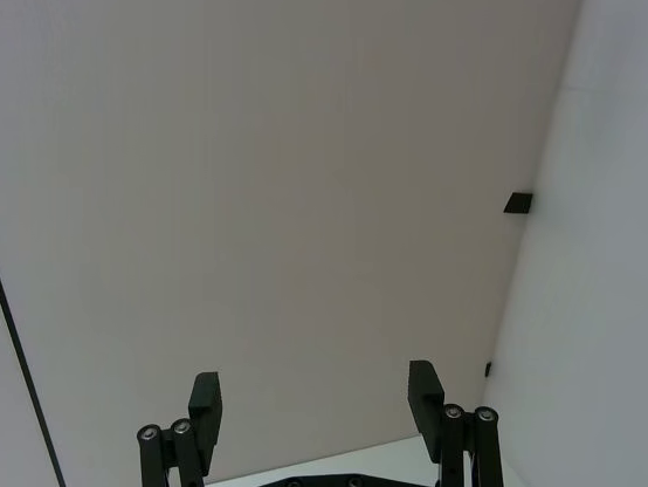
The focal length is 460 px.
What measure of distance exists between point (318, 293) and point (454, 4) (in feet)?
0.720

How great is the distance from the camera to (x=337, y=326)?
37.9cm

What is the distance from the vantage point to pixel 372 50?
0.956ft

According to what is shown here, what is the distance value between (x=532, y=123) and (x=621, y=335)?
163 mm

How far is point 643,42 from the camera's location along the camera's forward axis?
0.942 ft

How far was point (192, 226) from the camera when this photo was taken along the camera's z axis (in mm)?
306

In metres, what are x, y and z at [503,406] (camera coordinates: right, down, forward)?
(0.176, 0.161, 0.459)

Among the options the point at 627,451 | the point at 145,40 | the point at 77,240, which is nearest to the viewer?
the point at 145,40

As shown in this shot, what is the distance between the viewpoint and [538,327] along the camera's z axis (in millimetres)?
400

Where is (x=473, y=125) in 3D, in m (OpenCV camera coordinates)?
(0.107, -0.085, 0.336)

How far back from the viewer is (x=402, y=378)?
1.410 ft

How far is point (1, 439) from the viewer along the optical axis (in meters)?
0.335

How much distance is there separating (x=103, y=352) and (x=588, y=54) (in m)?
0.402

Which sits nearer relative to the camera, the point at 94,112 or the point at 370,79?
the point at 94,112

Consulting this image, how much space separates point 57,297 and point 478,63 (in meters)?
0.326

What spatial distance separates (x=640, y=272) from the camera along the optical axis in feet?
1.001

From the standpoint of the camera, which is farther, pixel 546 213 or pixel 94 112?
pixel 546 213

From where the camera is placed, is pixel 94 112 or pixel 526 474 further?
pixel 526 474

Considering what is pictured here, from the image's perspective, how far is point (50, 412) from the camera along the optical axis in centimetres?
33.7

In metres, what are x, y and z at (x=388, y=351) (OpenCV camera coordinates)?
(0.057, 0.095, 0.408)

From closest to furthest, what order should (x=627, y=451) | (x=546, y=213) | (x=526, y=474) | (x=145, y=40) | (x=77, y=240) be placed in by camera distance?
(x=145, y=40) < (x=77, y=240) < (x=627, y=451) < (x=546, y=213) < (x=526, y=474)

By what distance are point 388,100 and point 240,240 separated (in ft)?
0.454

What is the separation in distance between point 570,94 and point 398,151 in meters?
0.135
